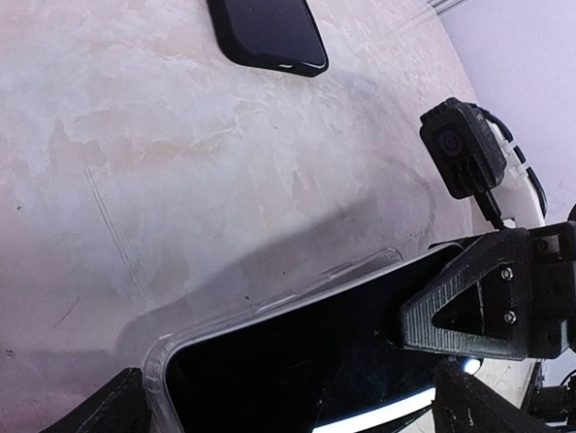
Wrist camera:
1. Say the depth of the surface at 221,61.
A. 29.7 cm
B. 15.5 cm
B
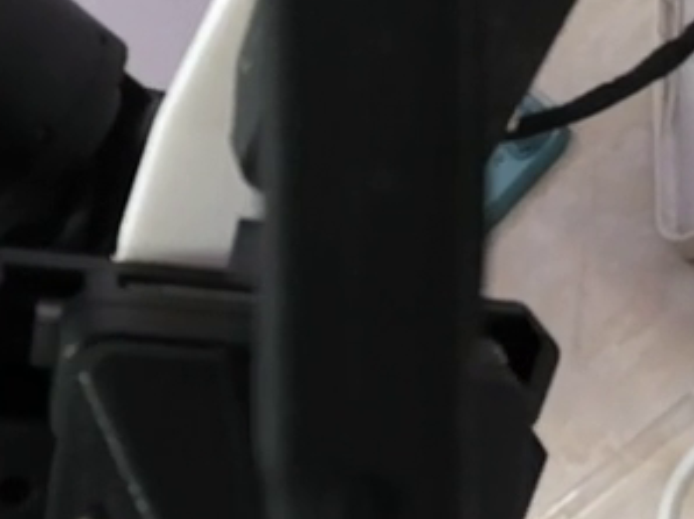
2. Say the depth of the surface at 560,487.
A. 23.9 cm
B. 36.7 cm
B
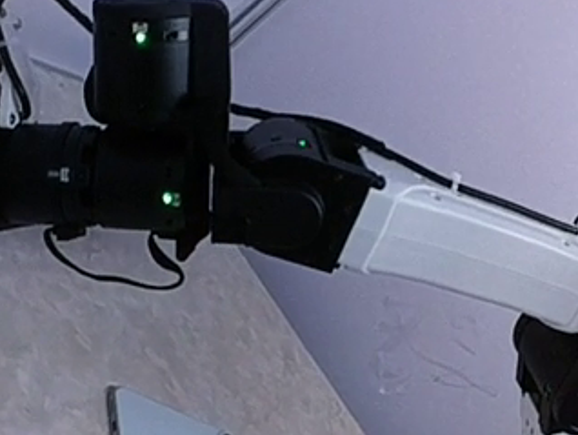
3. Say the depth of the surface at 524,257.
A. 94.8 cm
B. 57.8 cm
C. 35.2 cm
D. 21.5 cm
C
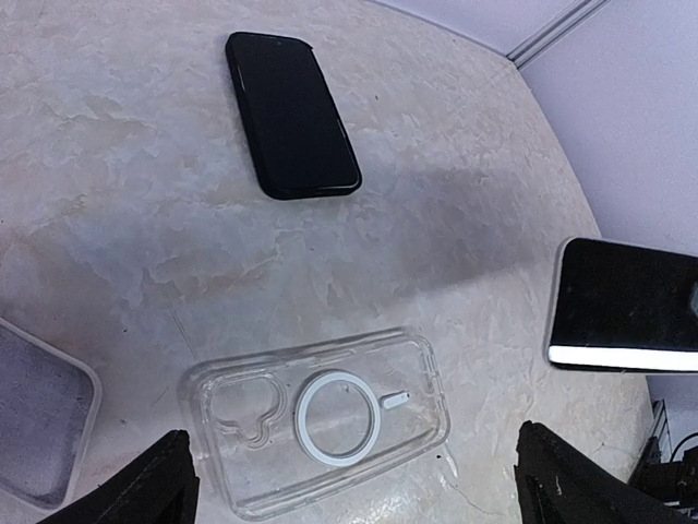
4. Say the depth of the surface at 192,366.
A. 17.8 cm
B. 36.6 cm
A
